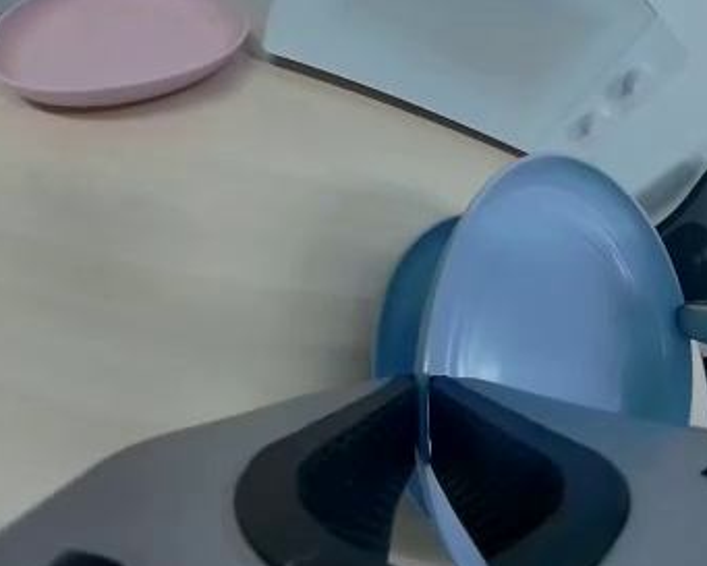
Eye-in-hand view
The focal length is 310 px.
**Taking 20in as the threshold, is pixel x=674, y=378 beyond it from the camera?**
No.

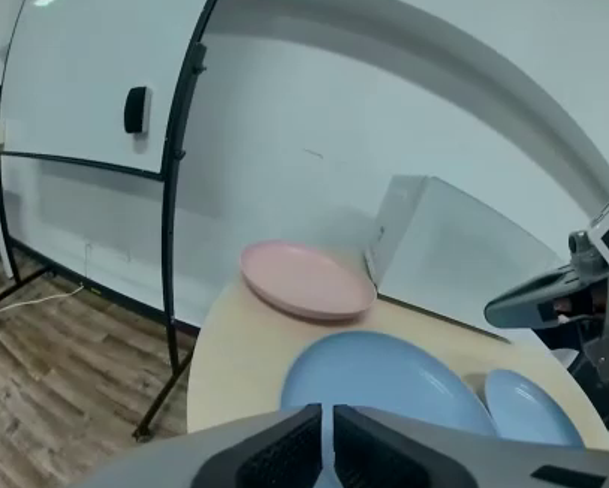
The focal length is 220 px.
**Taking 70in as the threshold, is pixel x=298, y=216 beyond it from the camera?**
No.

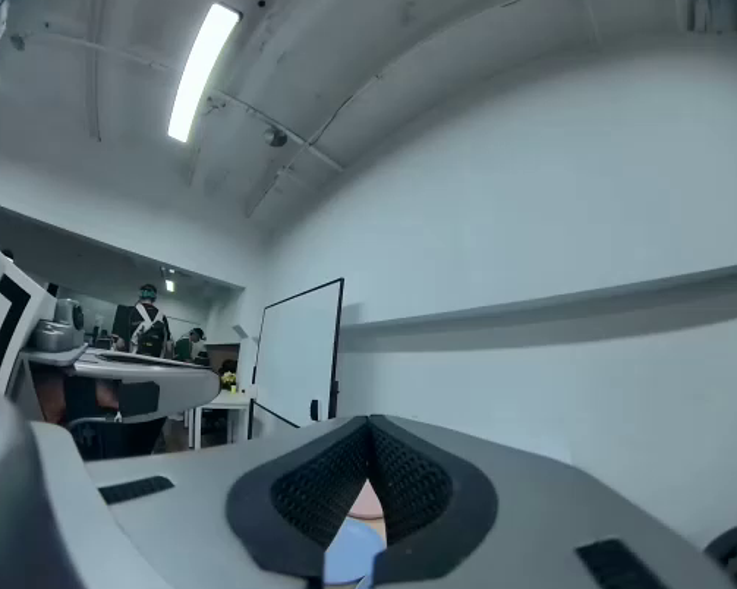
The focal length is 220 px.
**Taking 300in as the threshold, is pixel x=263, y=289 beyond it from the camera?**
No.

